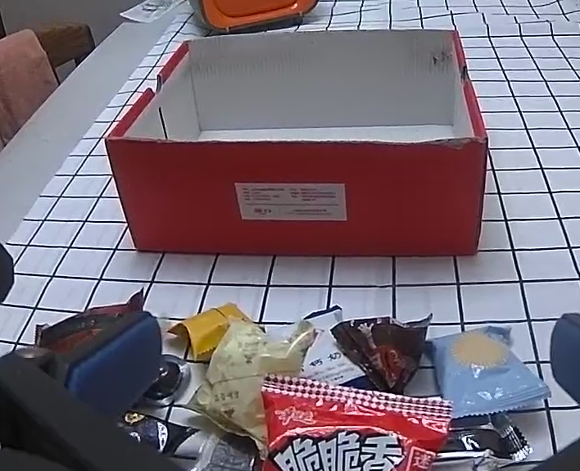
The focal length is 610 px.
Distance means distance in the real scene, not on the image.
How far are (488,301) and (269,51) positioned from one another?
0.341 meters

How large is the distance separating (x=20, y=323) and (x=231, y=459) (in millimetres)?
227

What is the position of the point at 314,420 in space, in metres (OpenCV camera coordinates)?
(0.011, 0.097, 0.309)

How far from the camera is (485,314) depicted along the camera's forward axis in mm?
419

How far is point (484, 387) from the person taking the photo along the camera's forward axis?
13.31 inches

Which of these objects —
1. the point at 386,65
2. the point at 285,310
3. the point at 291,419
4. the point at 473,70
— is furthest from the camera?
the point at 473,70

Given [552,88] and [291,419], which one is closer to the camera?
[291,419]

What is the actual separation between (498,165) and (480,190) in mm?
153

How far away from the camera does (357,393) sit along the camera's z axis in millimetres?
322

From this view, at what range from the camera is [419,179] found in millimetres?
423

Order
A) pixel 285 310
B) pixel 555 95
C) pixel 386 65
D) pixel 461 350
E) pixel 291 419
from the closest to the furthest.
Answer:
pixel 291 419
pixel 461 350
pixel 285 310
pixel 386 65
pixel 555 95

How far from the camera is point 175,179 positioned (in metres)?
0.457

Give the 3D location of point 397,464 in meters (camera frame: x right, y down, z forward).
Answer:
(0.051, 0.115, 0.285)

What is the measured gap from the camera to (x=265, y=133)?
65.5cm

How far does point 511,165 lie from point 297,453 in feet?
1.236

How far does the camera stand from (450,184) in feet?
1.386

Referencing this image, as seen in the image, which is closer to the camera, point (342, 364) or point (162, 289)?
point (342, 364)

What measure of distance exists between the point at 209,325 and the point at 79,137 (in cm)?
39.2

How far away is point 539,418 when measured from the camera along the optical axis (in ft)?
1.126

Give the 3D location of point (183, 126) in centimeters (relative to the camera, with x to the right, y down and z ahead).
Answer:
(-11.1, -11.0, 61.7)

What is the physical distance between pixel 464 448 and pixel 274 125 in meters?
0.429

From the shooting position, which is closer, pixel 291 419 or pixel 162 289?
pixel 291 419

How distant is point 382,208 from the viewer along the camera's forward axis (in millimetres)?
445
